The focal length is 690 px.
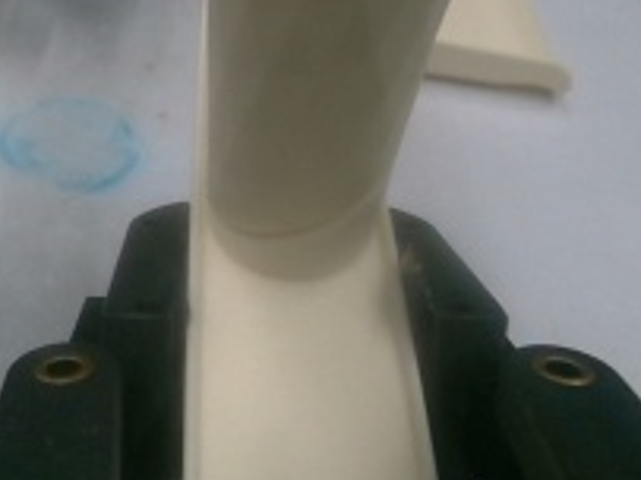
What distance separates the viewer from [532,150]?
0.930 feet

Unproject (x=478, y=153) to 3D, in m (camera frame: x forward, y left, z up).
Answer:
(0.275, -0.059, 0.033)

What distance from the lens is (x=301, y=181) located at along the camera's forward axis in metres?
0.086

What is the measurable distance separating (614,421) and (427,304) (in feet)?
0.080

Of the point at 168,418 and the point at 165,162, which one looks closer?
the point at 168,418

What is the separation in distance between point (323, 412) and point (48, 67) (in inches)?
8.54

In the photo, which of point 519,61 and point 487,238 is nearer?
point 487,238

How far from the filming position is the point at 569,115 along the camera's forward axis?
0.305 meters

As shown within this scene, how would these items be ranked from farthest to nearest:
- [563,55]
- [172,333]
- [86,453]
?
[563,55] → [172,333] → [86,453]

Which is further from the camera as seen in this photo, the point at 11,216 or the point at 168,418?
the point at 11,216

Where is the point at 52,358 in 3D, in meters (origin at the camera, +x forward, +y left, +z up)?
(0.071, 0.029, -0.013)

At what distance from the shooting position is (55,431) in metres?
0.060

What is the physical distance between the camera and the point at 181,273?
0.089 meters

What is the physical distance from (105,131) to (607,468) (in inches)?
8.23

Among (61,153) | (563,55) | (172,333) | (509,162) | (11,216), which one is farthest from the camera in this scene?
(563,55)

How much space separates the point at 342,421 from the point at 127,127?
185mm

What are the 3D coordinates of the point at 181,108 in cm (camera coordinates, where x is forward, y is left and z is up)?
(25.2, 5.2, 4.9)

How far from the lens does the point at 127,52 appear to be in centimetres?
26.7

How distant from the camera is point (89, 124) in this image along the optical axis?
0.236 m

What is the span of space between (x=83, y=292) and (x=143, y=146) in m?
0.065

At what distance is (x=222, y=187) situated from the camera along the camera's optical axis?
0.298 feet

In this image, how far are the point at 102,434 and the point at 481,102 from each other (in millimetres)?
262

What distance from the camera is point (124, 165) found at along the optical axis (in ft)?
0.746
